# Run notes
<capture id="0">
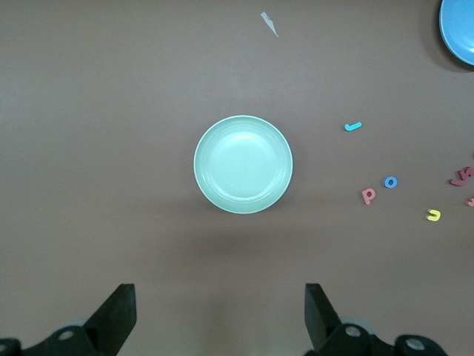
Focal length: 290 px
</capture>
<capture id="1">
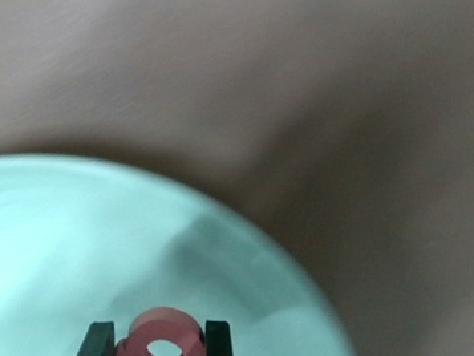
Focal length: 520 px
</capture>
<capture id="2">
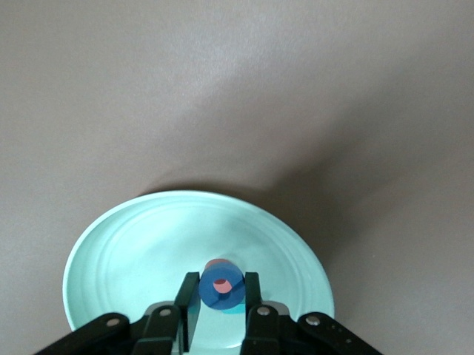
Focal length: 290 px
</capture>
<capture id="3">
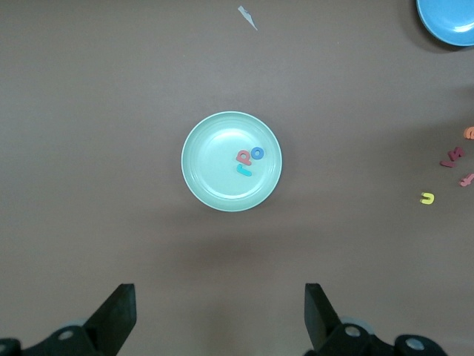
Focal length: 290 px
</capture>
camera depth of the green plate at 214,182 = 588 mm
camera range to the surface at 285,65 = 561 mm
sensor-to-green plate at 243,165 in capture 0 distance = 593 mm
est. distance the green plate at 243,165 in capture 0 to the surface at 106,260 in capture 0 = 372 mm
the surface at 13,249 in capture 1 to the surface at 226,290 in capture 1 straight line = 71 mm
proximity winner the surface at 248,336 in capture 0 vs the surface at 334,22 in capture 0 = the surface at 334,22 in capture 0
